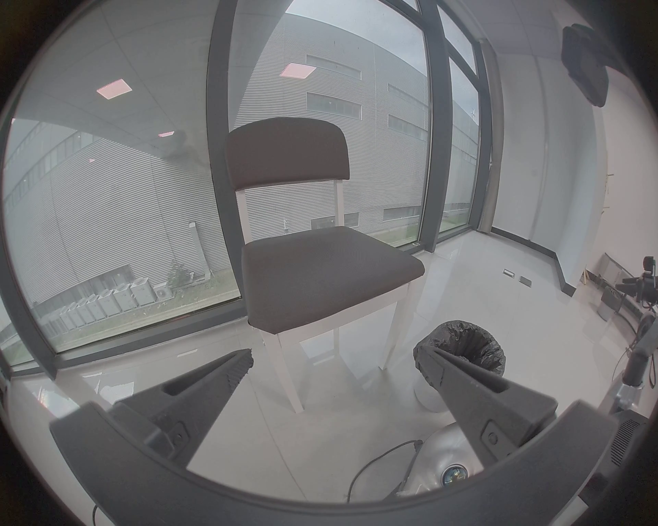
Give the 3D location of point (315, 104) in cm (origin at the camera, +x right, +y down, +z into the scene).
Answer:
(-7.1, -74.5, 65.4)

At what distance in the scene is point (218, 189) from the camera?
45.3 cm

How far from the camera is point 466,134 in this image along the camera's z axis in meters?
1.41

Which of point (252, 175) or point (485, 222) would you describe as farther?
point (485, 222)

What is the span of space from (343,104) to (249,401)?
4.347 ft

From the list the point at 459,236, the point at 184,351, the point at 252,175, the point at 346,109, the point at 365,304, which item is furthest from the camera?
the point at 459,236

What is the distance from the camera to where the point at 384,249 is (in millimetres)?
426

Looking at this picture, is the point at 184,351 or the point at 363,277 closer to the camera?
the point at 363,277

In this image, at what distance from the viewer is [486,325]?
0.67 metres

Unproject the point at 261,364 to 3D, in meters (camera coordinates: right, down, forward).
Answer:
(-0.254, 0.369, 0.575)

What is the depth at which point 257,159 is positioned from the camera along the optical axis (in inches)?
16.15

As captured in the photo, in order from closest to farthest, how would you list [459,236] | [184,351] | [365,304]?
[365,304], [184,351], [459,236]

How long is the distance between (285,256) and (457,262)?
1458 mm

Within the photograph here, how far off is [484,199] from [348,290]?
9.119 ft

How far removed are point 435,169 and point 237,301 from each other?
1.62 meters

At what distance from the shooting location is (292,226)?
83.1 cm

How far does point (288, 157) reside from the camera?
441mm

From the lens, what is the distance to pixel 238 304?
29.73 inches

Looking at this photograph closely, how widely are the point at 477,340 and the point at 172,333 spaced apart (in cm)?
117.1

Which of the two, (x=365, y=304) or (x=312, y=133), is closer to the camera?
(x=365, y=304)

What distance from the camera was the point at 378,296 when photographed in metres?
0.31

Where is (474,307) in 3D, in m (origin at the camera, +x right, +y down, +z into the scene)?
(0.798, 0.238, 0.800)

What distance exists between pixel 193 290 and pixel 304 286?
2.249ft
